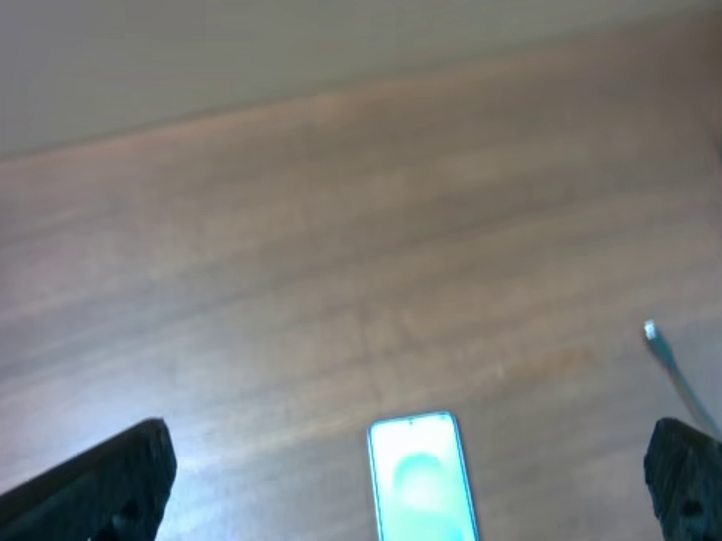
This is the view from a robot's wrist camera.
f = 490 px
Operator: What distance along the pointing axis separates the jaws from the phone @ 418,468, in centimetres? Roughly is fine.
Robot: 20 cm
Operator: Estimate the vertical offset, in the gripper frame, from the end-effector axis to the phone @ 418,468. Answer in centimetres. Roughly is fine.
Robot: down 23 cm
